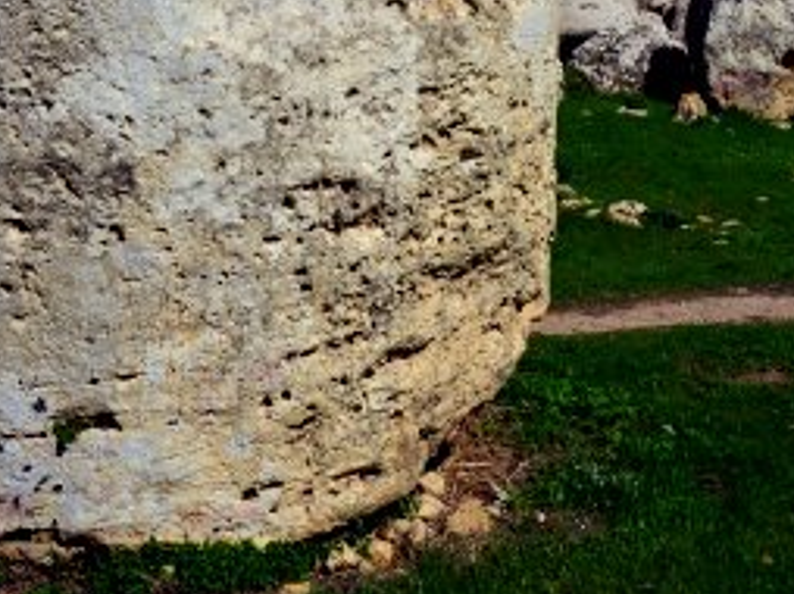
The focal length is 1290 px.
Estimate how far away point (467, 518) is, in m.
9.086
